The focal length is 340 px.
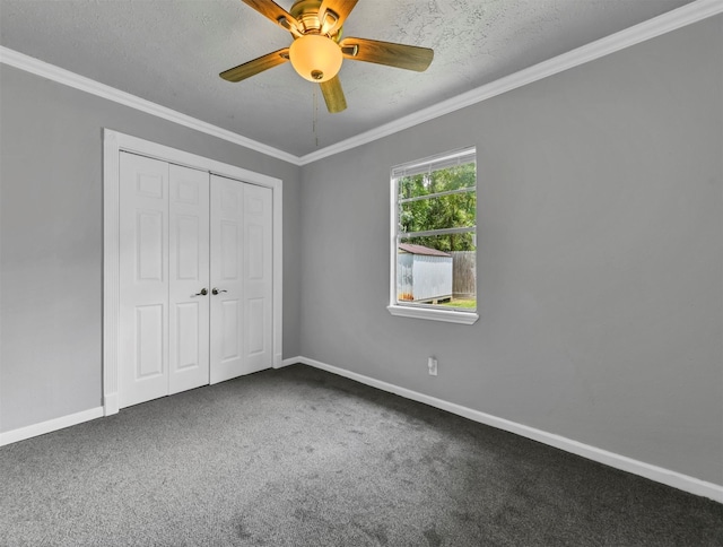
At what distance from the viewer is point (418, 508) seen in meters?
1.68

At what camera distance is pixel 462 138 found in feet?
8.98

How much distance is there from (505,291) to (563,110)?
127cm

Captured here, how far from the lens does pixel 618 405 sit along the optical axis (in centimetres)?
204

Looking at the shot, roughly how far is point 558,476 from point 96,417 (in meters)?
3.25

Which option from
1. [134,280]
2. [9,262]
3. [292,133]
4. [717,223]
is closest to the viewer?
[717,223]

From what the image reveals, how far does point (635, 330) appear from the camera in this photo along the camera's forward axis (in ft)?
6.49

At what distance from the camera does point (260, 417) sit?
8.79 ft

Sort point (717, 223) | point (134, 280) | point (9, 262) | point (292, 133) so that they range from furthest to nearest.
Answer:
point (292, 133) → point (134, 280) → point (9, 262) → point (717, 223)

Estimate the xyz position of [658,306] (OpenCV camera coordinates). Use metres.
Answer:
(1.68, 0.19, 1.91)

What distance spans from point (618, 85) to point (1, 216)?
399 cm

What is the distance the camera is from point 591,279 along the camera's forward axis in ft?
6.97

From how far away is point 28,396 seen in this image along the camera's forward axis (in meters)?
2.33

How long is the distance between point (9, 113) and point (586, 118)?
12.4 ft

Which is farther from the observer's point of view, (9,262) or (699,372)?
(9,262)

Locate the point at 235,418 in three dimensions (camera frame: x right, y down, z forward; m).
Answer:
(-0.99, 1.14, 2.65)

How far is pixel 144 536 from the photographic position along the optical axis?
148 centimetres

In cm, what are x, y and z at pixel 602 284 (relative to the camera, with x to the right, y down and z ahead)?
(149, 7, 208)

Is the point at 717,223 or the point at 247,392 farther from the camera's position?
the point at 247,392

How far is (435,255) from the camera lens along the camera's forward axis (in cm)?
300

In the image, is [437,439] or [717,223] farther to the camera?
[437,439]

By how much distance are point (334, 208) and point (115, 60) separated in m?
2.14

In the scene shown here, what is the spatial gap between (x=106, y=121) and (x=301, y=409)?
110 inches
